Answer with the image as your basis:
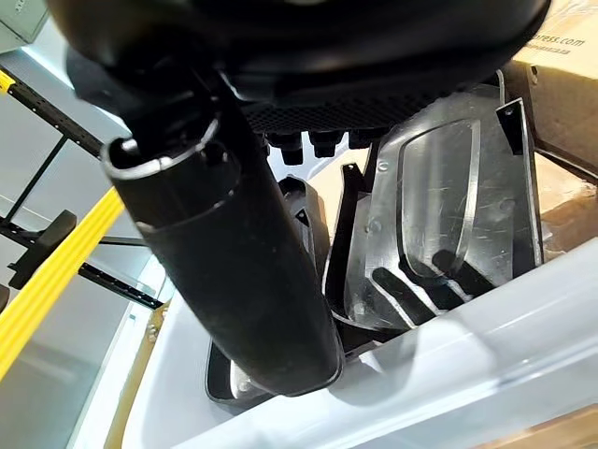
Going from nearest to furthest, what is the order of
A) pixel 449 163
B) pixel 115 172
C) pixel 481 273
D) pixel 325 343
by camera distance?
1. pixel 115 172
2. pixel 325 343
3. pixel 481 273
4. pixel 449 163

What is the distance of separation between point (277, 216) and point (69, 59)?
4.5cm

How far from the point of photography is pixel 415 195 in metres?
0.25

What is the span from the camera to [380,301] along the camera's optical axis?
0.22m

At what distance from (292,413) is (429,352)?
62 mm

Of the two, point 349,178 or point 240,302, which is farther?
point 349,178

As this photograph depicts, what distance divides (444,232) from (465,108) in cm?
13.4

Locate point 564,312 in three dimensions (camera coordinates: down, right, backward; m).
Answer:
(0.025, 0.082, -0.086)

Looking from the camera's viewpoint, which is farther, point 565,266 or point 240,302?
point 565,266

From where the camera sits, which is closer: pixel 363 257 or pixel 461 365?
pixel 461 365

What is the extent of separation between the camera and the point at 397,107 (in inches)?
2.23

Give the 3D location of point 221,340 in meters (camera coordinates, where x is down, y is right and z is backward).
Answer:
(0.027, -0.019, -0.071)

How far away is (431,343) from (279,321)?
6.3 centimetres

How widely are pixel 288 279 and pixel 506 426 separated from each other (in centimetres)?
10.8

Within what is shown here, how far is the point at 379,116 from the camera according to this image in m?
0.06

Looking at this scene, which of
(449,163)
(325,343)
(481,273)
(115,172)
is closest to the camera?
(115,172)

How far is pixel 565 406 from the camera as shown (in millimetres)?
101

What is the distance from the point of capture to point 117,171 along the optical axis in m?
0.05

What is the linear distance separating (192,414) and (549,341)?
255 mm

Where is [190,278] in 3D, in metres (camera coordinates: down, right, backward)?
(0.010, -0.023, -0.060)

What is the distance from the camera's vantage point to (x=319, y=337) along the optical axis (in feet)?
0.27

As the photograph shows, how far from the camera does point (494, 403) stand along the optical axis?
95mm

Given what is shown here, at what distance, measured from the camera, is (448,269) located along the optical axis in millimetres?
199
